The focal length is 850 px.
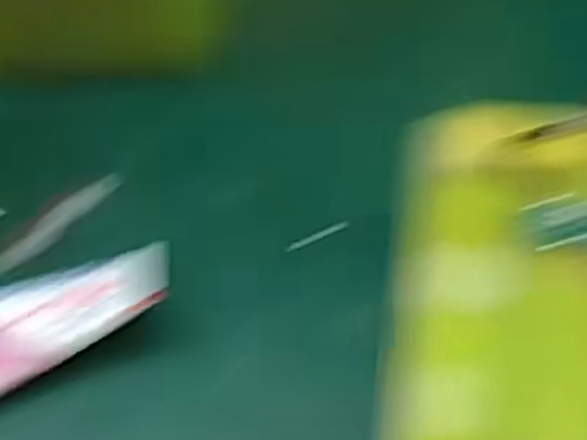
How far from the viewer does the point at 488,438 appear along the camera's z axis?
0.845ft

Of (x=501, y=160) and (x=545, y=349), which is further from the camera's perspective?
(x=501, y=160)

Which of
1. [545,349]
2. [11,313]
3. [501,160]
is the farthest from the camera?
[11,313]

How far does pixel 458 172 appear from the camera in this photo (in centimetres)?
30.5

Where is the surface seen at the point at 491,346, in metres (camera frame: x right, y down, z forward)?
(0.064, 0.041, 0.267)

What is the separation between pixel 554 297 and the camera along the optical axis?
27.1 centimetres

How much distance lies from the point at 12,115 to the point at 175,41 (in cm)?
9.3

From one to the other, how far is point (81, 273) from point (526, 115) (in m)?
0.21

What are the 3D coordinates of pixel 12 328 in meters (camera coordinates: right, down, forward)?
(-0.115, 0.045, 0.383)

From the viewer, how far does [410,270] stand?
0.29 meters

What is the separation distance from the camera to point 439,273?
0.930 ft

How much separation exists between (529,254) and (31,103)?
301 millimetres

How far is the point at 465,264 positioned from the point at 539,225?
0.100ft

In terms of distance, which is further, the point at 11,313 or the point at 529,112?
the point at 11,313

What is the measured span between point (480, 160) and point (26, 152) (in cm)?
27.9

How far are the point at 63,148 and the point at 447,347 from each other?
0.974 ft

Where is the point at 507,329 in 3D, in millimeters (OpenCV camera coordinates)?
(70, 35, 269)

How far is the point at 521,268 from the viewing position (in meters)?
0.28

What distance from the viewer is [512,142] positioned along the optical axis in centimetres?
30.9

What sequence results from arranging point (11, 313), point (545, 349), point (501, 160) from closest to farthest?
1. point (545, 349)
2. point (501, 160)
3. point (11, 313)

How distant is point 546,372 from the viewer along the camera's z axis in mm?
261

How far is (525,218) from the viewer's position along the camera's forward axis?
0.954 feet
